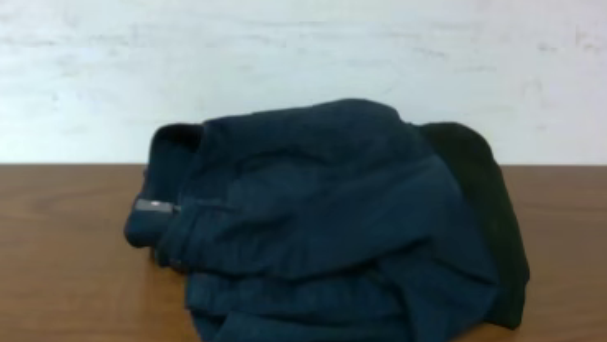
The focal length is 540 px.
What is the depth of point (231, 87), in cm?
58.5
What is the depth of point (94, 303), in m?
0.407
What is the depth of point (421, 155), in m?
0.443
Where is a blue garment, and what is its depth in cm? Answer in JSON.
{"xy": [301, 206], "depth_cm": 40.4}
